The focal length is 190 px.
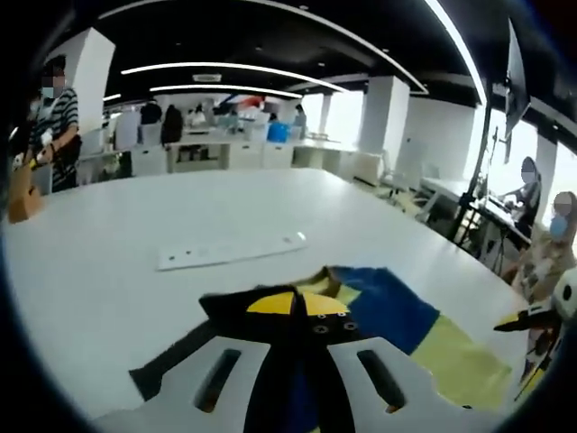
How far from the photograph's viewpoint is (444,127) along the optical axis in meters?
2.828

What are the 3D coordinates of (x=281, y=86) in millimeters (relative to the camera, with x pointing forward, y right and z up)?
(5318, -499, 4212)

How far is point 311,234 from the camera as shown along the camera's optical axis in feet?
1.370

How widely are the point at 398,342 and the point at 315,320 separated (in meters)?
0.196

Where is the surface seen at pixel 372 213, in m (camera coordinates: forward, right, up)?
(0.576, 0.242, 0.000)

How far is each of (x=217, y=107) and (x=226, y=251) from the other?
6016 millimetres

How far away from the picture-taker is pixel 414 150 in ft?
11.667

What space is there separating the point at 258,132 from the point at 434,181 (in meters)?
2.091

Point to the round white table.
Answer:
[108,271]

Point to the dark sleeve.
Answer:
(172, 356)

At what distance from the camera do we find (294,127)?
10.105ft

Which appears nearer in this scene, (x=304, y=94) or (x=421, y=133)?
(x=421, y=133)

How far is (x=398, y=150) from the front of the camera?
3.632m

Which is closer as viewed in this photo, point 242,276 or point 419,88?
point 242,276

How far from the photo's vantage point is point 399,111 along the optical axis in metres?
3.215

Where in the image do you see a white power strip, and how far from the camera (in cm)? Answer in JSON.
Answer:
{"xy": [230, 252], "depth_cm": 32.4}

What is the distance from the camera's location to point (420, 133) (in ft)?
10.926

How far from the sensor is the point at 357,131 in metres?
4.501

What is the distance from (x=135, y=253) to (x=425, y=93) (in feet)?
16.567

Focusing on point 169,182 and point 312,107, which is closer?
point 169,182
